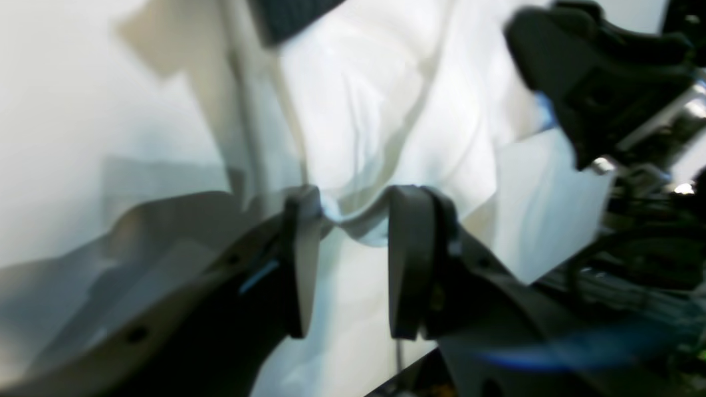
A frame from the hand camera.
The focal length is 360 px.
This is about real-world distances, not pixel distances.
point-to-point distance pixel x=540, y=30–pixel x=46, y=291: 24.5 centimeters
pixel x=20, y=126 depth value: 10.8 centimeters
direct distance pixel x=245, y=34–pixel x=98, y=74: 4.8 centimeters
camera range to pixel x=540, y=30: 19.3 centimeters
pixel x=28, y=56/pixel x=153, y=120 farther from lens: pixel x=153, y=120
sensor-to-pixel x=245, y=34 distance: 13.3 centimeters
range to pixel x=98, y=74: 11.7 centimeters
